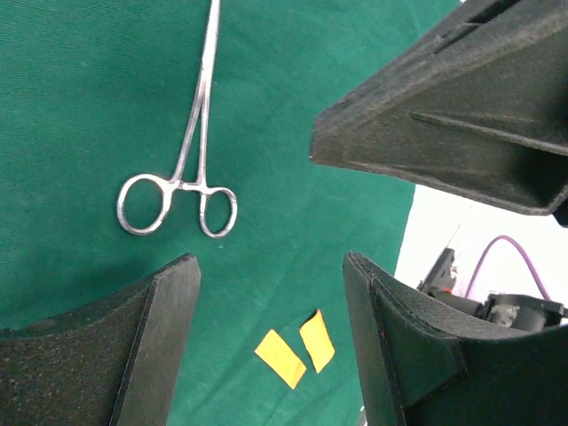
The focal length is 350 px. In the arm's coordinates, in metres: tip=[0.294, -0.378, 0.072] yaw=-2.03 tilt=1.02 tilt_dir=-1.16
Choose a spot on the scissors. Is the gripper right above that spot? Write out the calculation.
Scissors: pixel (169, 186)
Going straight down, the gripper lands at: (200, 241)
Gap right in the picture ~ -0.017 m
Gap up in the picture ~ 0.030 m
Picture right, in the arm's axes = (cos(yaw), sin(yaw)) = (cos(-2.03), sin(-2.03)) = (-0.443, -0.896)
Picture up, in the arm's axes = (-sin(yaw), cos(yaw)) = (0.896, -0.443)
Move = gap right * picture right + gap up * picture up = -0.017 * (-0.443, -0.896) + 0.030 * (0.896, -0.443) = (0.034, 0.002) m
Target = tip + move = (0.294, -0.378) + (0.034, 0.002) = (0.328, -0.376) m
Length of the move = sqrt(0.034**2 + 0.002**2) = 0.034 m
Lined up (within 0.02 m)? 0.034 >= 0.02, so no
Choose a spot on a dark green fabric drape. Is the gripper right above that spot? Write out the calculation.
Dark green fabric drape: pixel (99, 74)
Going straight down, the gripper lands at: (200, 241)
Gap right in the picture ~ -0.046 m
Gap up in the picture ~ 0.077 m
Picture right, in the arm's axes = (cos(yaw), sin(yaw)) = (cos(-2.03), sin(-2.03)) = (-0.443, -0.896)
Picture up, in the arm's axes = (-sin(yaw), cos(yaw)) = (0.896, -0.443)
Move = gap right * picture right + gap up * picture up = -0.046 * (-0.443, -0.896) + 0.077 * (0.896, -0.443) = (0.089, 0.007) m
Target = tip + move = (0.294, -0.378) + (0.089, 0.007) = (0.383, -0.371) m
Length of the move = sqrt(0.089**2 + 0.007**2) = 0.089 m
Lined up (within 0.02 m)? 0.089 >= 0.02, so no
